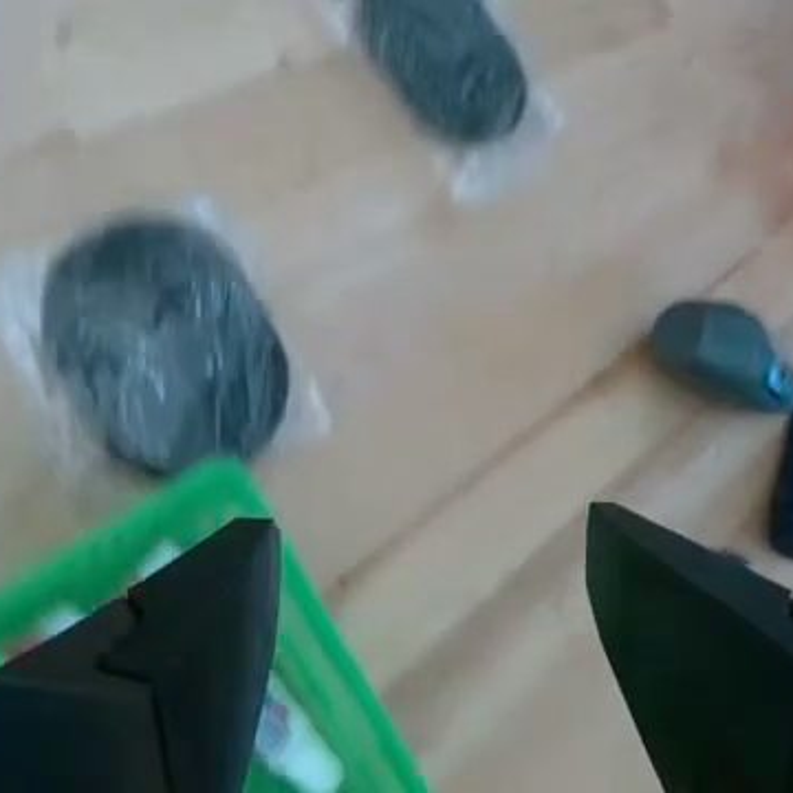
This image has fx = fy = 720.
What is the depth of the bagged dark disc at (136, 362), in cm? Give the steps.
True span: about 7.7 cm
Edges: (70, 400), (257, 296)
Span in the image = sqrt((257 - 70)^2 + (400 - 296)^2) = 214 px
Depth = focal length * true span / span in the image = 720 * 7.7 / 214 = 25.9 cm
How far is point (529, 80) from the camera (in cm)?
35.6
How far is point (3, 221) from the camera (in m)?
0.241
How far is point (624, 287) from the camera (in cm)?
36.8
